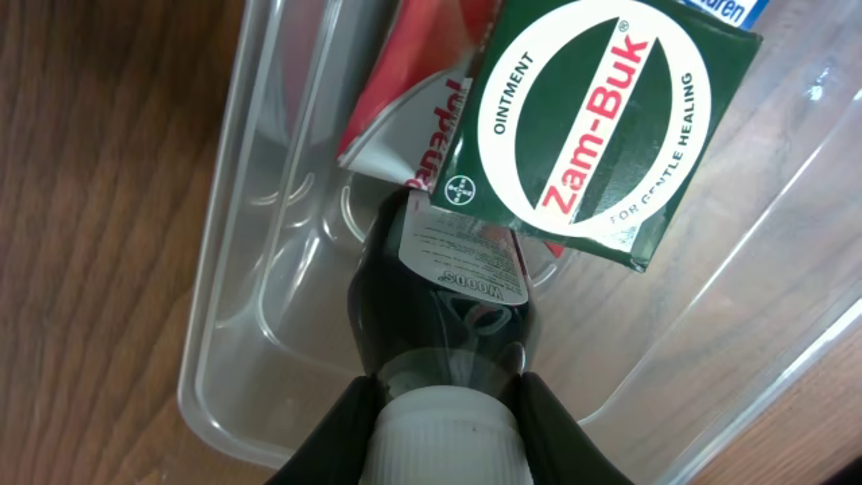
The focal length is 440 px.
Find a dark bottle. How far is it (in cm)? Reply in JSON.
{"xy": [438, 302], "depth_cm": 9.8}
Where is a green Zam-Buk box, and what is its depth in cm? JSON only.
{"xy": [609, 74], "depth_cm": 10.1}
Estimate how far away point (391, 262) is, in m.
0.107
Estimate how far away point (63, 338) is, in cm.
22.1
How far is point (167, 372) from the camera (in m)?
0.231
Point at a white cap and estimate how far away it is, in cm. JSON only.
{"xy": [445, 438], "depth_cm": 7.1}
